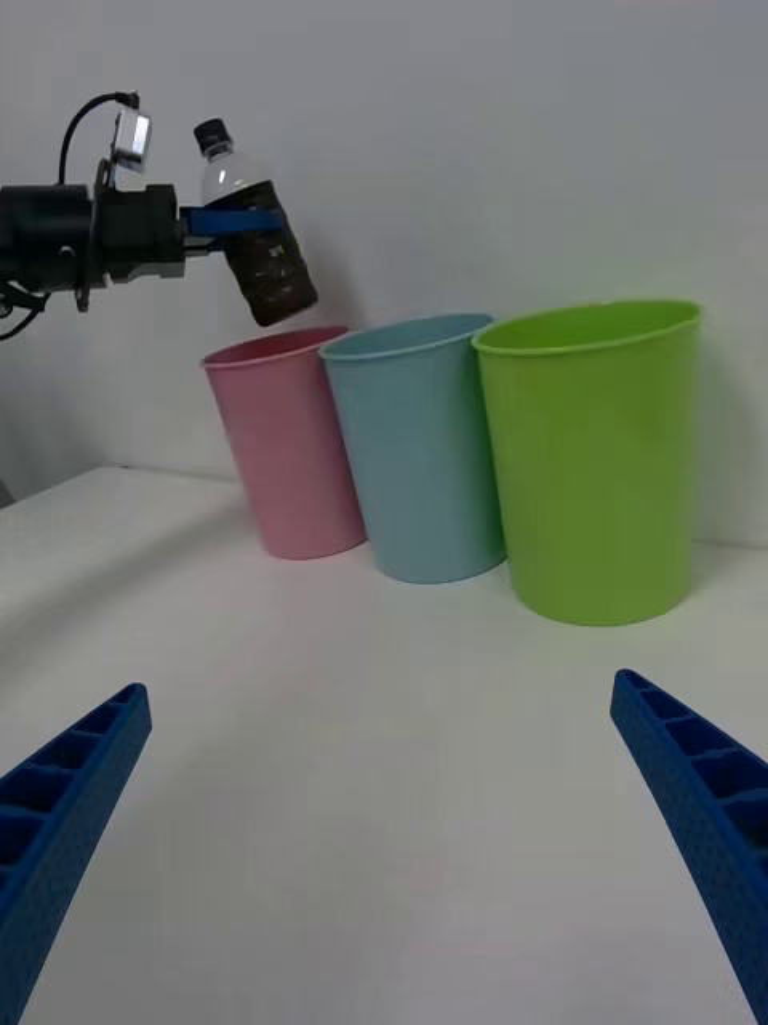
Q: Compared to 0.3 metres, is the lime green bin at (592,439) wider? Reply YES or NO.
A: NO.
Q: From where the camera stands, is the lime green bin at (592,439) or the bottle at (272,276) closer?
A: The lime green bin.
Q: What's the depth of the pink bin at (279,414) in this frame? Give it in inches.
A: 22.2 inches.
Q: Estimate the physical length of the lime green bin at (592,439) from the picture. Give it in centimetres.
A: 24.5 centimetres.
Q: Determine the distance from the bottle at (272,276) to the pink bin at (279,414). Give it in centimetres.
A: 11.6 centimetres.
